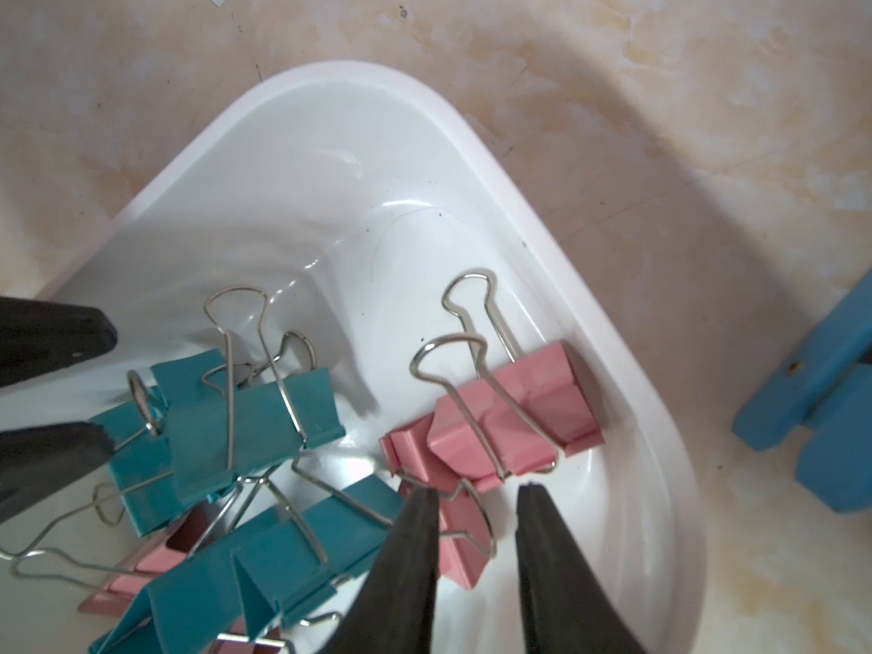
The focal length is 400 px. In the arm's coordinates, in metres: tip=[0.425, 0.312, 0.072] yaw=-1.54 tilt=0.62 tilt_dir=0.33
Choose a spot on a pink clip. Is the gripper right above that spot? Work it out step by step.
Pink clip: at (411, 458)
Going straight down, the gripper lands at: (497, 471)
Error right in the picture ≈ -0.029 m
Error up in the picture ≈ 0.002 m
Picture right, in the arm's axes = (cos(yaw), sin(yaw)) = (cos(-1.54), sin(-1.54)) = (0.031, -1.000)
Picture up, in the arm's axes = (-sin(yaw), cos(yaw)) = (1.000, 0.031)
Move = error right · picture right + error up · picture up = -0.029 · (0.031, -1.000) + 0.002 · (1.000, 0.031) = (0.001, 0.029) m
Target = tip + move = (0.425, 0.312) + (0.001, 0.029) = (0.426, 0.341) m
Length of the move = √(0.001² + 0.029²) = 0.029 m
Lined up (within 0.02 m)? 0.029 ≥ 0.02, so no
